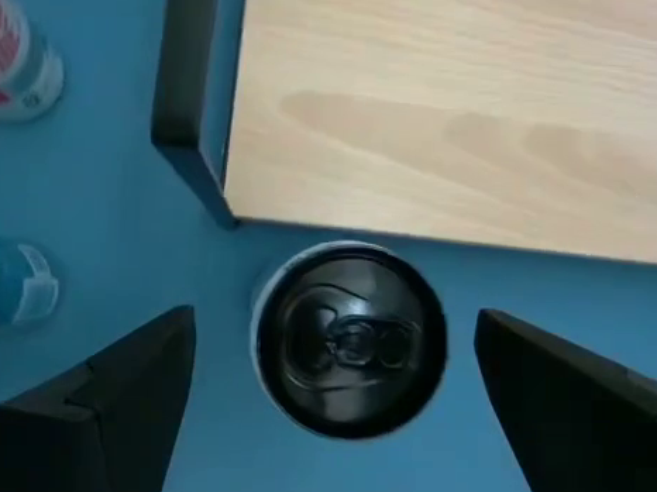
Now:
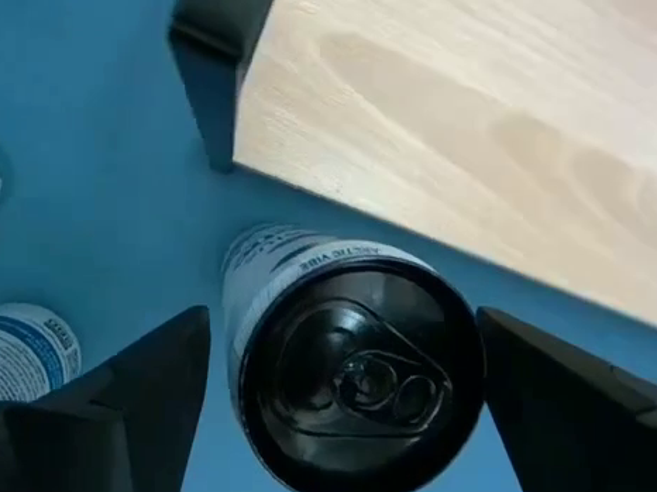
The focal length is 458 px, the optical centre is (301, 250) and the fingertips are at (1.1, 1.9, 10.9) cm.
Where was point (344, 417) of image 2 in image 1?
[344, 373]
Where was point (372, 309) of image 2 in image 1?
[346, 288]
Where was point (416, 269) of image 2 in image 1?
[373, 251]
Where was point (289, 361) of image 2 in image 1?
[292, 339]
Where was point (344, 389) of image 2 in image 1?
[339, 351]
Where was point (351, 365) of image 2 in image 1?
[340, 332]
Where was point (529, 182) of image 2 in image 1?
[491, 168]
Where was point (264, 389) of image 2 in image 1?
[279, 362]
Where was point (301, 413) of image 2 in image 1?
[311, 378]
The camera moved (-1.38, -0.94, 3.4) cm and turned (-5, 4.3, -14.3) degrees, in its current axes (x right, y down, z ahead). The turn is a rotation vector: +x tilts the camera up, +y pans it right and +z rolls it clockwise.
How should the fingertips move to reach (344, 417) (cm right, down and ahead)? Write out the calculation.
Same point in image 1: (344, 373)
Lens distortion: small
Without the rotation = (344, 373) rotated by (5, -4.3, 14.3) degrees = (283, 334)
Parallax in y = 334 - 417 = -83 px
Pixels from centre = 334 - 250 = 84 px
Depth = (focal length * move down - pixels from centre * move ahead) / parallax = (458 * (-0.94) - 84 * 3.4) / (-83) = (-430.52 - 285.6) / (-83) = -716.12 / (-83) = 8.6 cm
Right of the camera = (x - centre x) * depth / focal length = (344 - 301) * 8.6 / 458 = 0.8 cm
Down from the camera = (y - centre y) * depth / focal length = (417 - 250) * 8.6 / 458 = 3.1 cm
From the fingertips = (right, down, depth) - fingertips = (0.8, 3.1, 8.6) - (1.1, 1.9, 10.9) = (-0.3, 1.2, -2.3) cm
Between the fingers? maybe
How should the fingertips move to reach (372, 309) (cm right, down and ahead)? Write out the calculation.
Same point in image 1: (346, 288)
Lens distortion: small
Without the rotation = (346, 288) rotated by (5, -4.3, 14.3) degrees = (306, 254)
Parallax in x = 306 - 372 = -66 px
Pixels from centre = 306 - 301 = 5 px
Depth = (focal length * move right - pixels from centre * move ahead) / parallax = (458 * (-1.38) - 5 * 3.4) / (-66) = (-632.04 - 17) / (-66) = -649.04 / (-66) = 9.8 cm
Right of the camera = (x - centre x) * depth / focal length = (372 - 301) * 9.8 / 458 = 1.5 cm
Down from the camera = (y - centre y) * depth / focal length = (309 - 250) * 9.8 / 458 = 1.3 cm
From the fingertips = (right, down, depth) - fingertips = (1.5, 1.3, 9.8) - (1.1, 1.9, 10.9) = (0.4, -0.6, -1.1) cm
Between the fingers? yes
